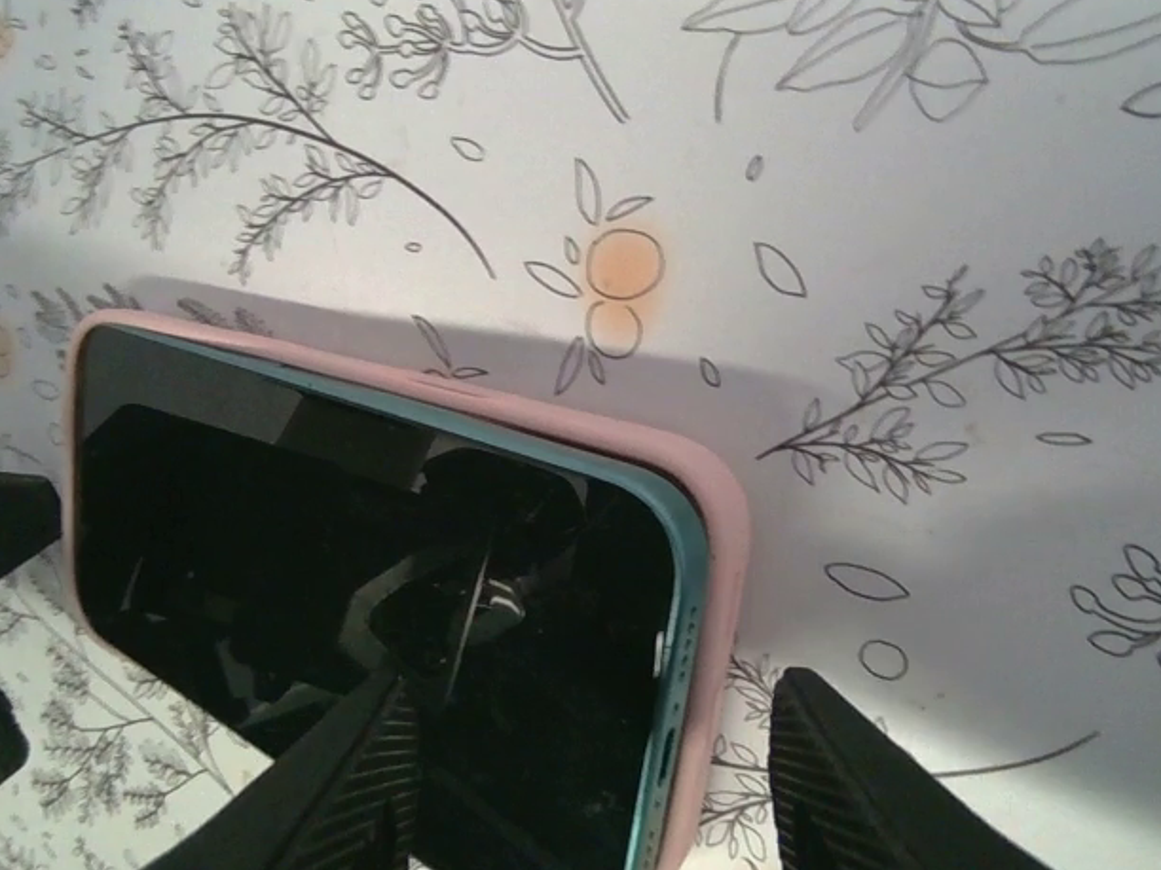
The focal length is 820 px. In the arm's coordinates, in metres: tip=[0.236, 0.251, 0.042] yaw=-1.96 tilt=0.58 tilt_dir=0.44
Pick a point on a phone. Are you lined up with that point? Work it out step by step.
Phone: at (594, 586)
Going straight down, the gripper lands at: (654, 678)
Offset right in the image ≈ -0.008 m
Offset up in the image ≈ 0.012 m
Image right, in the arm's axes = (cos(yaw), sin(yaw)) = (cos(-1.96), sin(-1.96)) = (-0.379, -0.925)
Image up, in the arm's axes = (-sin(yaw), cos(yaw)) = (0.925, -0.379)
Move = offset right * image right + offset up * image up = -0.008 * (-0.379, -0.925) + 0.012 * (0.925, -0.379) = (0.014, 0.003) m
Target = tip + move = (0.236, 0.251) + (0.014, 0.003) = (0.250, 0.254) m
Length of the move = sqrt(0.014^2 + 0.003^2) = 0.014 m
Lined up (within 0.02 m)? 0.014 < 0.02, so yes
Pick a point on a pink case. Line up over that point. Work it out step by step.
Pink case: at (649, 446)
Going straight down, the gripper lands at: (654, 678)
Offset right in the image ≈ -0.004 m
Offset up in the image ≈ 0.031 m
Image right, in the arm's axes = (cos(yaw), sin(yaw)) = (cos(-1.96), sin(-1.96)) = (-0.379, -0.925)
Image up, in the arm's axes = (-sin(yaw), cos(yaw)) = (0.925, -0.379)
Move = offset right * image right + offset up * image up = -0.004 * (-0.379, -0.925) + 0.031 * (0.925, -0.379) = (0.030, -0.008) m
Target = tip + move = (0.236, 0.251) + (0.030, -0.008) = (0.266, 0.243) m
Length of the move = sqrt(0.030^2 + (-0.008)^2) = 0.031 m
Lined up before the move (within 0.02 m)? 0.031 >= 0.02, so no
